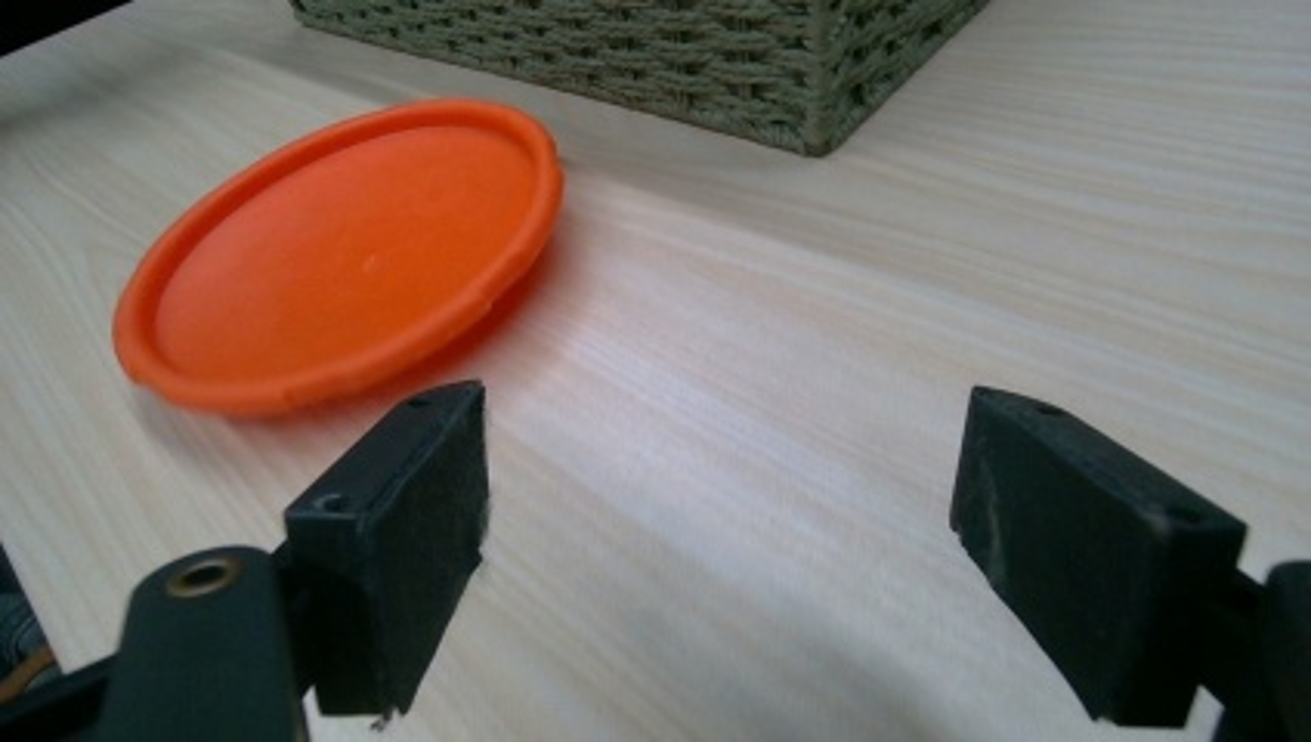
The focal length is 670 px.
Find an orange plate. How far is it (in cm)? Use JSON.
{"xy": [347, 255], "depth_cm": 23.8}
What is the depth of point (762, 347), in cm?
18.2
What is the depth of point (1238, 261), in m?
0.172
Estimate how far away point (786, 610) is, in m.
0.136
